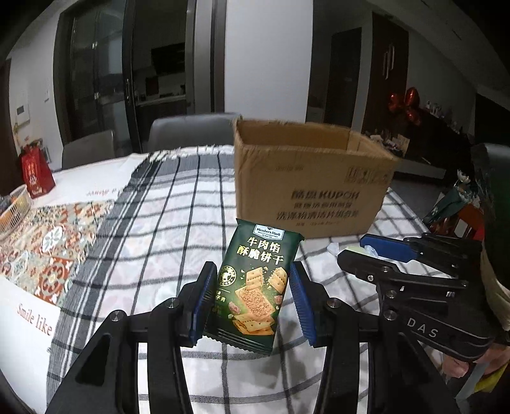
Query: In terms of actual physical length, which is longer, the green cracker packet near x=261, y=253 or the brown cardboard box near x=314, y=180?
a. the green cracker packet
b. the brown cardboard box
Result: b. the brown cardboard box
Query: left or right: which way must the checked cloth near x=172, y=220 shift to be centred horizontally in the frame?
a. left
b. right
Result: b. right
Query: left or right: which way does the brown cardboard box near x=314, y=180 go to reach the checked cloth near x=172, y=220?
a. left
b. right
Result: a. left
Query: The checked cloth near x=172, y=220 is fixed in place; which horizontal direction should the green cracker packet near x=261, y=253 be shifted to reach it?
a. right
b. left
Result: b. left
